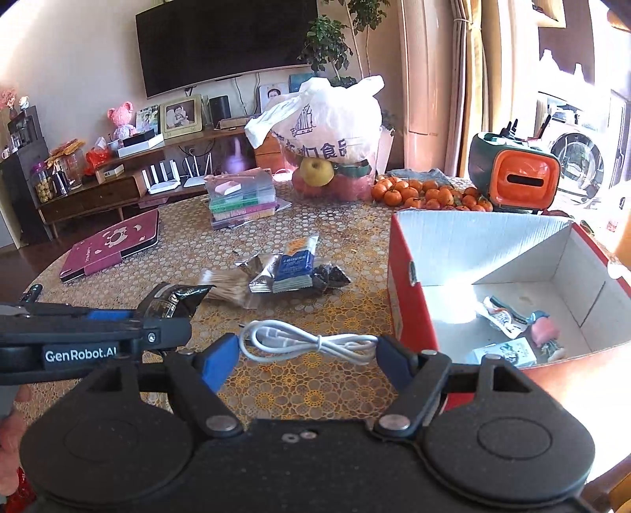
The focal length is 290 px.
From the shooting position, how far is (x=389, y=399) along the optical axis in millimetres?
250

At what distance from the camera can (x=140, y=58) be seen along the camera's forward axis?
4.439ft

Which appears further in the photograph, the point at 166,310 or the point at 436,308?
the point at 436,308

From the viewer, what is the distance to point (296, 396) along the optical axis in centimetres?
26.3

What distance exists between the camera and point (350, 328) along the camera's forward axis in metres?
0.328

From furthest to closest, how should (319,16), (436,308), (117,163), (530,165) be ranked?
(117,163) > (319,16) > (530,165) > (436,308)

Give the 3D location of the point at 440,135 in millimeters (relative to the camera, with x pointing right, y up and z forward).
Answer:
(735, 747, 1409)

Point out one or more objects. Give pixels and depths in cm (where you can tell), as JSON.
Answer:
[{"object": "red box", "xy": [410, 291], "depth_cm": 23.5}, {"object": "packet", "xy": [174, 298], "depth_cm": 18.0}, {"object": "coiled white cable", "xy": [303, 341]}]

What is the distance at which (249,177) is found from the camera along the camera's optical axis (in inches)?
23.00

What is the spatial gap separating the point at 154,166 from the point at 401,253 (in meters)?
1.991

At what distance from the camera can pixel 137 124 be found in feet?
5.528

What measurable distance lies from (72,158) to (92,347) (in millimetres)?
2584

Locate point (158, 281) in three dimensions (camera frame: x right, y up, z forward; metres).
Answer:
(-0.244, -0.019, 0.432)

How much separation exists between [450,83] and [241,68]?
1248 millimetres

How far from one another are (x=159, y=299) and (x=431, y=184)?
1.904 feet

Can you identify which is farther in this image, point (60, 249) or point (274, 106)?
point (60, 249)

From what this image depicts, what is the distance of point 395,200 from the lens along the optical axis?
55.1cm

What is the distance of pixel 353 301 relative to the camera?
362mm
